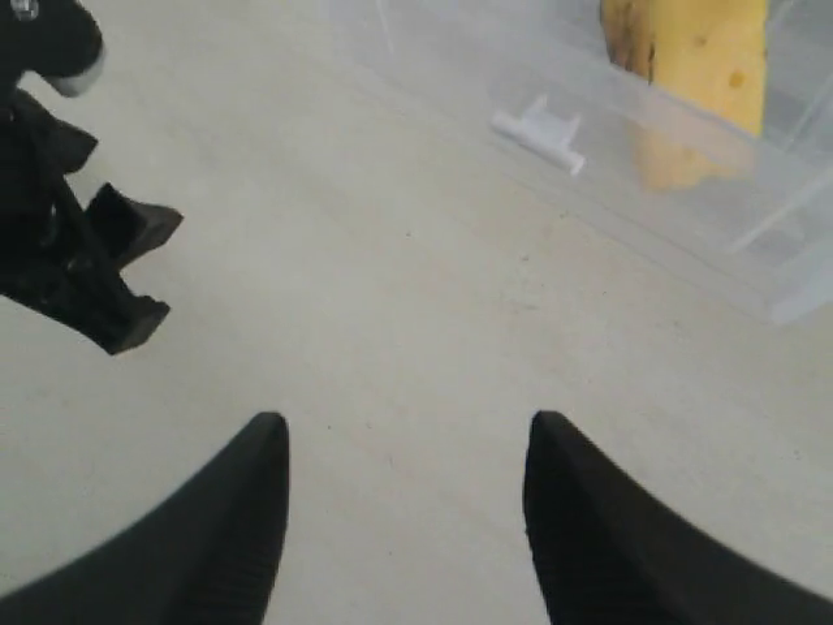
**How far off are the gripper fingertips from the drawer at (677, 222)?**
I'd put it at 30.3 cm.

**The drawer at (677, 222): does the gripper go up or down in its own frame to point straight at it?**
It's down in the gripper's frame.

